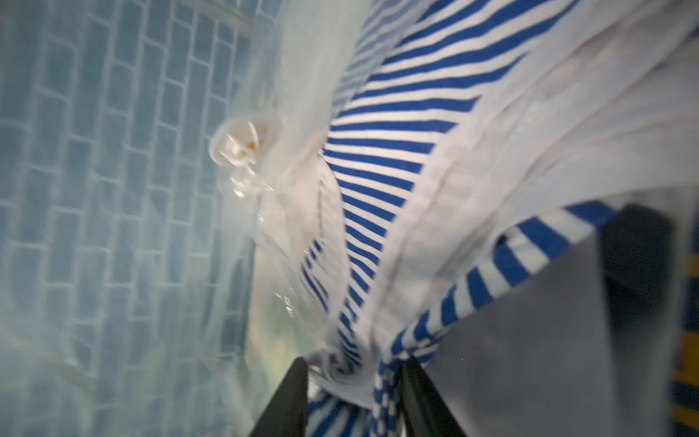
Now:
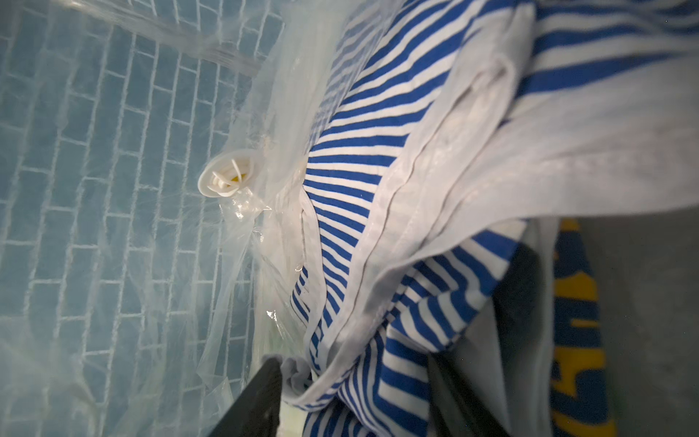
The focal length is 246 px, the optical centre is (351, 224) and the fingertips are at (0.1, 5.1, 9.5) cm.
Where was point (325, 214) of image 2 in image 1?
[351, 188]
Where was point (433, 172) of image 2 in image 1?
[521, 132]
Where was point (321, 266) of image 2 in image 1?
[344, 242]
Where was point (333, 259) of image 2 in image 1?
[361, 235]
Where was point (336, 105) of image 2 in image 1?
[374, 66]
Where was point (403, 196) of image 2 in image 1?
[466, 166]
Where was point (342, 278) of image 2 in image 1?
[372, 255]
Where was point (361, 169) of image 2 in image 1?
[407, 137]
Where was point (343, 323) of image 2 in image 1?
[379, 303]
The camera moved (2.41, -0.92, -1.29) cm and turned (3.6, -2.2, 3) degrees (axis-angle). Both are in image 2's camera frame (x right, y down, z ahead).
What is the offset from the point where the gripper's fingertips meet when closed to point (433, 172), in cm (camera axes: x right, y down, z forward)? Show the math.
Match in image 1: (521, 132)
Lens distortion: small
Without the rotation = (521, 132) rotated by (-3.6, 2.2, -3) degrees = (527, 138)
Shift in x = 527 - 433 = 94 px
Pixels from centre = 527 - 351 = 176 px
Depth = (focal length * move right - pixels from centre * move ahead) / shift = (246 * 2.41 - 176 * (-1.29)) / 94 = (592.86 - (-227.04)) / 94 = 819.9 / 94 = 8.7 cm
Right of the camera = (x - centre x) * depth / focal length = (433 - 351) * 8.7 / 246 = 2.9 cm
Down from the camera = (y - centre y) * depth / focal length = (172 - 224) * 8.7 / 246 = -1.8 cm
From the fingertips = (right, down, depth) - fingertips = (2.9, -1.8, 8.7) - (0.1, 5.1, 9.5) = (2.8, -6.9, -0.8) cm
If I closed now, would that point be between the fingertips? no
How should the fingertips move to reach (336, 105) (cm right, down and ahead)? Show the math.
Match in image 1: (374, 66)
Lens distortion: small
Without the rotation = (374, 66) rotated by (-3.6, 2.2, -3) degrees = (375, 85)
Shift in x = 375 - 336 = 39 px
Pixels from centre = 375 - 351 = 24 px
Depth = (focal length * move right - pixels from centre * move ahead) / shift = (246 * 2.41 - 24 * (-1.29)) / 39 = (592.86 - (-30.96)) / 39 = 623.82 / 39 = 16.0 cm
Right of the camera ~ -0.9 cm
Down from the camera ~ -7.2 cm
From the fingertips = (right, down, depth) - fingertips = (-0.9, -7.2, 16.0) - (0.1, 5.1, 9.5) = (-1.0, -12.3, 6.5) cm
If I closed now, would that point be between the fingertips? no
